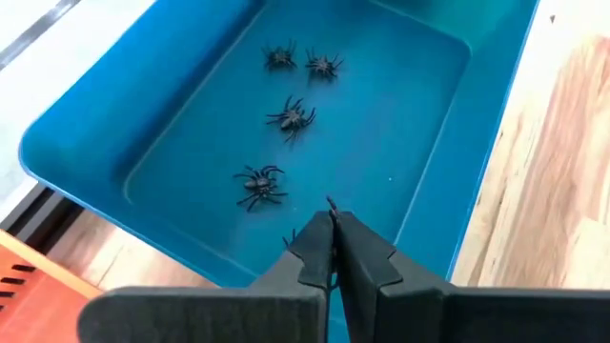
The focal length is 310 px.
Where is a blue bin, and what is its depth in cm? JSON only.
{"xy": [448, 86], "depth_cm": 21.9}
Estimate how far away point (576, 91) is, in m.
0.224
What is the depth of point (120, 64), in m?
0.155
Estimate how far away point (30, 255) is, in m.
0.119
